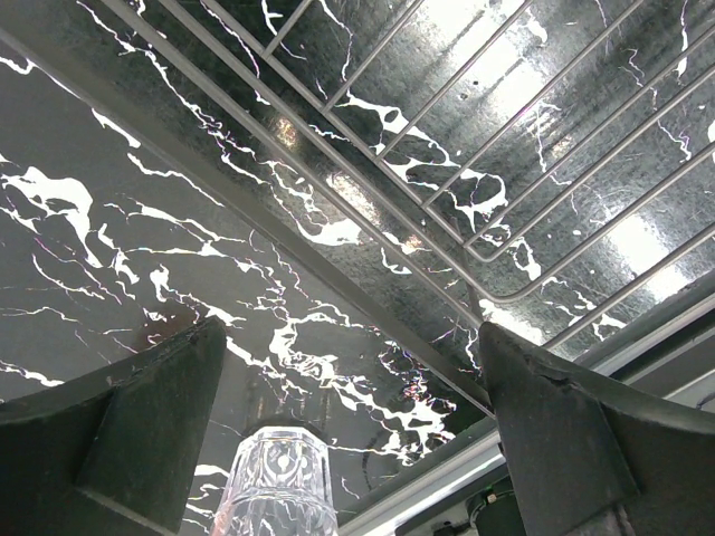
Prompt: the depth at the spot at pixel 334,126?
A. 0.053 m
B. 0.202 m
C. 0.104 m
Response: B

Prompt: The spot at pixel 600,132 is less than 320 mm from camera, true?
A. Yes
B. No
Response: A

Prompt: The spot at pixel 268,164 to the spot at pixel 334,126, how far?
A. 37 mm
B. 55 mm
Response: A

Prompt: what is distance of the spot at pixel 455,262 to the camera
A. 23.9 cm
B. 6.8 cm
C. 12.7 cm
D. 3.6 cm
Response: A

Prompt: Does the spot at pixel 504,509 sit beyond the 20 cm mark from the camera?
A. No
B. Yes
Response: B

